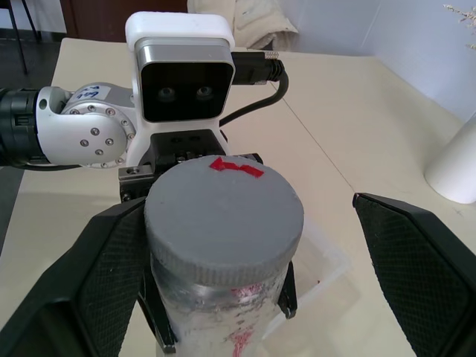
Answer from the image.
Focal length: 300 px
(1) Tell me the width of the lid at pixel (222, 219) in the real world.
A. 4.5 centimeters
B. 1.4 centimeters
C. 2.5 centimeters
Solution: A. 4.5 centimeters
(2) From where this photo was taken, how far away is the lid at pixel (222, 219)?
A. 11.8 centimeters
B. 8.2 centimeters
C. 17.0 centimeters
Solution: B. 8.2 centimeters
